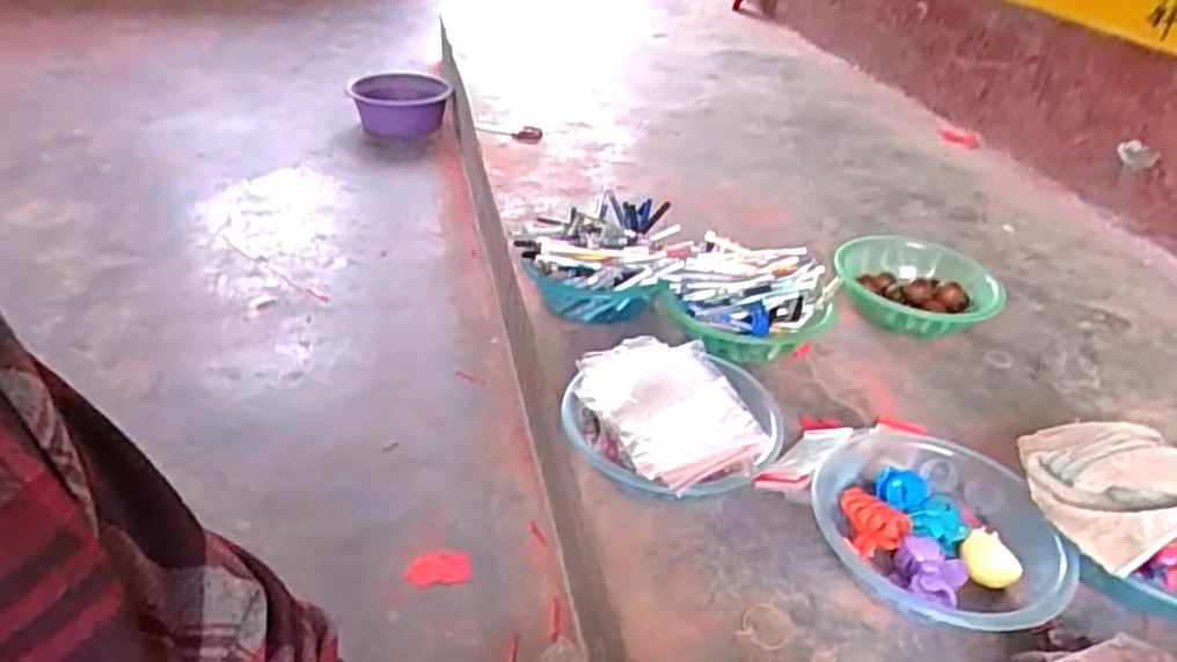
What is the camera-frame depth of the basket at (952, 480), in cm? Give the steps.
Edge pixels: (816, 470), (1073, 598)
Physical size across the line of sight ≈ 28.9 cm
Size in the image = sqrt((1073 - 816)^2 + (598 - 470)^2) = 287 px
Focal length ≈ 800 px
Distance from the camera = focal length * physical size / size in the image = 800 * 28.9 / 287 = 80.6 cm
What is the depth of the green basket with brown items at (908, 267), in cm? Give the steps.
Edge pixels: (833, 269), (1006, 303)
Physical size across the line of sight ≈ 26.3 cm
Size in the image = sqrt((1006 - 833)^2 + (303 - 269)^2) = 176 px
Distance from the camera = focal length * physical size / size in the image = 800 * 26.3 / 176 = 119.5 cm
